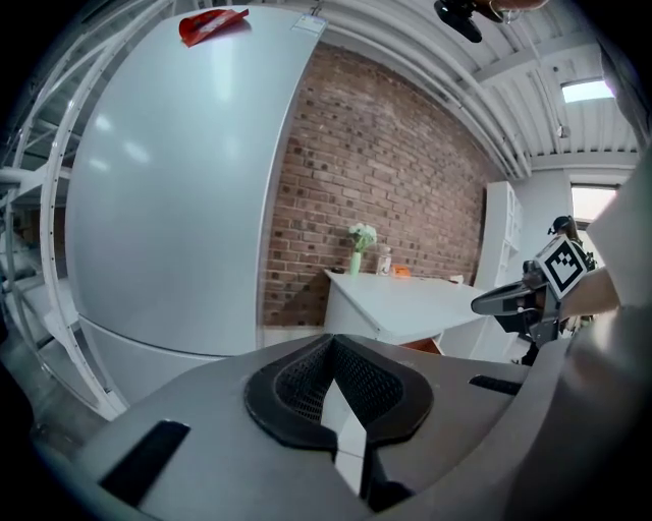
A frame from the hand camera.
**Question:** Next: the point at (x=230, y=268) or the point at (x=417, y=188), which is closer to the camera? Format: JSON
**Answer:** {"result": "point at (x=230, y=268)"}

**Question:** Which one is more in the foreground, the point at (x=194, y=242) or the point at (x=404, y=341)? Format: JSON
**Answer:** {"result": "point at (x=194, y=242)"}

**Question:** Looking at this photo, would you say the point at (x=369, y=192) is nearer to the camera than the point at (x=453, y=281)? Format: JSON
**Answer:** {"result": true}

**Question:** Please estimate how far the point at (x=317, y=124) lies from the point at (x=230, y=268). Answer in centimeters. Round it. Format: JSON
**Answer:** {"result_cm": 96}

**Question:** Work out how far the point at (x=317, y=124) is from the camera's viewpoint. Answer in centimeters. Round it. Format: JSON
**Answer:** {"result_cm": 73}

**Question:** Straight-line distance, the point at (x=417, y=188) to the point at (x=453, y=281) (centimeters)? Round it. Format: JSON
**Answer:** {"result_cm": 80}

